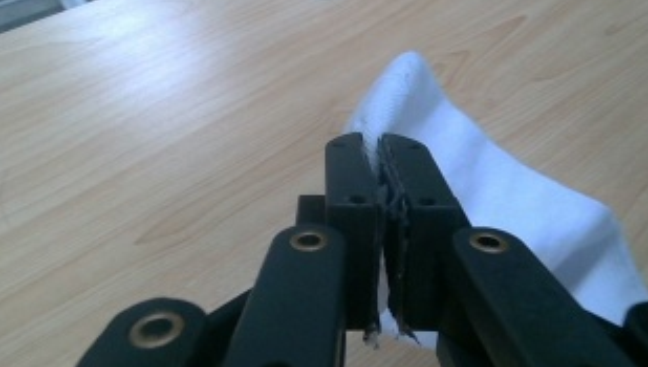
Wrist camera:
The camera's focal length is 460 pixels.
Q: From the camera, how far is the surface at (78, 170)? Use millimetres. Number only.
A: 261
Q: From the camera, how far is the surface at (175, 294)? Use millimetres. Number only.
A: 221
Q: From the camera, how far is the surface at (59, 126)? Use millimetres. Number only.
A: 280
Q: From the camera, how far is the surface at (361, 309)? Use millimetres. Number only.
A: 86
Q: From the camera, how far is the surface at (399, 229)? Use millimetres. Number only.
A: 90
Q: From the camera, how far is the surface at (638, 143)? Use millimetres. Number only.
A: 282
